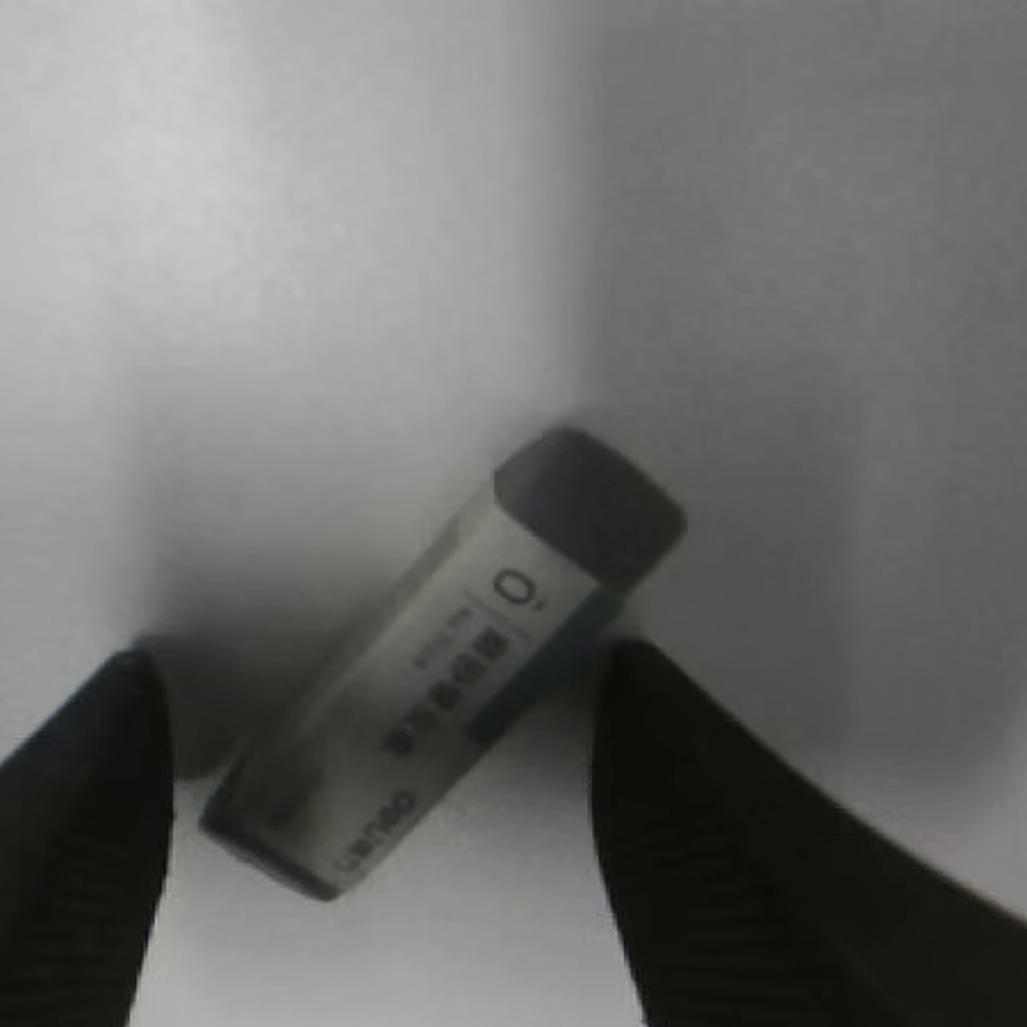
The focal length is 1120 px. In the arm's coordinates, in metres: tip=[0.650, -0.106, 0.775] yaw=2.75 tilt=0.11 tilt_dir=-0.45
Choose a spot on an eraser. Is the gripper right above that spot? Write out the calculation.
Eraser: pixel (449, 691)
Spot straight below the gripper: (390, 739)
Offset right in the picture ≈ 0.007 m
Offset up in the picture ≈ 0.009 m
Picture right, in the arm's axes = (cos(yaw), sin(yaw)) = (cos(2.75), sin(2.75)) = (-0.924, 0.382)
Picture up, in the arm's axes = (-sin(yaw), cos(yaw)) = (-0.382, -0.924)
Move = offset right × picture right + offset up × picture up = 0.007 × (-0.924, 0.382) + 0.009 × (-0.382, -0.924) = (-0.010, -0.006) m
Target = tip + move = (0.650, -0.106) + (-0.010, -0.006) = (0.640, -0.112) m
Distance to move = √((-0.010)² + (-0.006)²) = 0.012 m
Lined up (within 0.02 m)? 0.012 < 0.02, so yes
